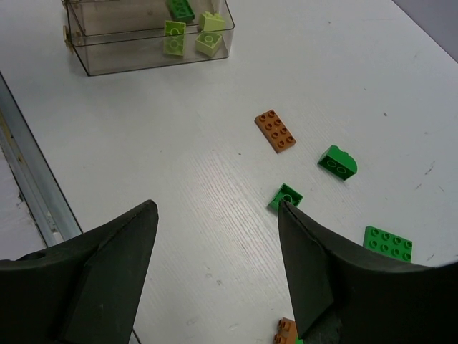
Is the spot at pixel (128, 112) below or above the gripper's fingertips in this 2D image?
above
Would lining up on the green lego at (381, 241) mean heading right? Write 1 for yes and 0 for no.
1
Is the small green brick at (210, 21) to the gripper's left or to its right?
left
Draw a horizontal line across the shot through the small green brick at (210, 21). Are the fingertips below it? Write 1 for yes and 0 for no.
1
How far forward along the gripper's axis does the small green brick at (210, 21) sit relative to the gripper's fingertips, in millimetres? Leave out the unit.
377
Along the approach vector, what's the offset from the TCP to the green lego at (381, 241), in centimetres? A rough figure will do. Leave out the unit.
9
